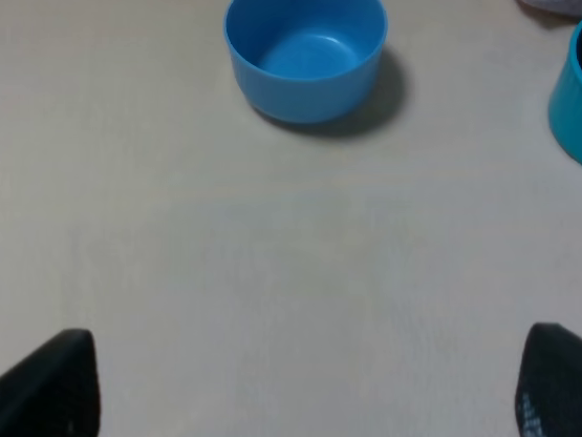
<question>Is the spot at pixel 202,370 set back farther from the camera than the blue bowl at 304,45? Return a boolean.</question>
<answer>false</answer>
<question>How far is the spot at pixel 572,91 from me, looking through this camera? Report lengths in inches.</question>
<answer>16.4 in</answer>
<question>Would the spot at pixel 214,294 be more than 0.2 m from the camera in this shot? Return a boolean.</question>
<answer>true</answer>
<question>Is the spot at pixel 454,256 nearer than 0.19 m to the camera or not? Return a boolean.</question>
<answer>false</answer>
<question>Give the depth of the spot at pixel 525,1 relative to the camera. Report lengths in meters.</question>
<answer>0.508 m</answer>
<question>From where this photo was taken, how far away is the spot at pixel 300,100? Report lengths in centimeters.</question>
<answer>43.1 cm</answer>
